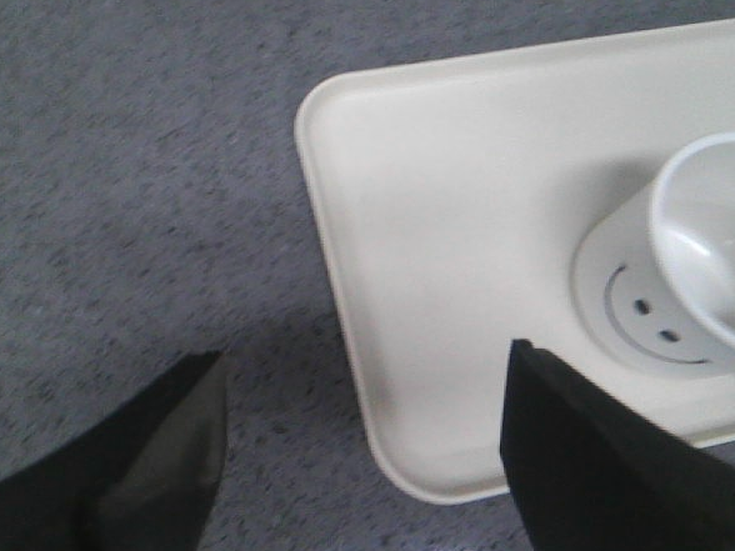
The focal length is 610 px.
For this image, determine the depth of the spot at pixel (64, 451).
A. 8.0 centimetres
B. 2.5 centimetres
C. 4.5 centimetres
A.
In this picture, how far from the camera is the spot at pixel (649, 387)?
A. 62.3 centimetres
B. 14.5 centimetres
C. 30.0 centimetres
C.
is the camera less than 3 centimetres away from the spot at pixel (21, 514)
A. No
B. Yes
A.
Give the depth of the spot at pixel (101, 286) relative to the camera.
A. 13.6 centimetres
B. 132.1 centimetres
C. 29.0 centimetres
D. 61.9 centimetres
C.
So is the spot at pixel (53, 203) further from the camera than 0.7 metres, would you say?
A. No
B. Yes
A.
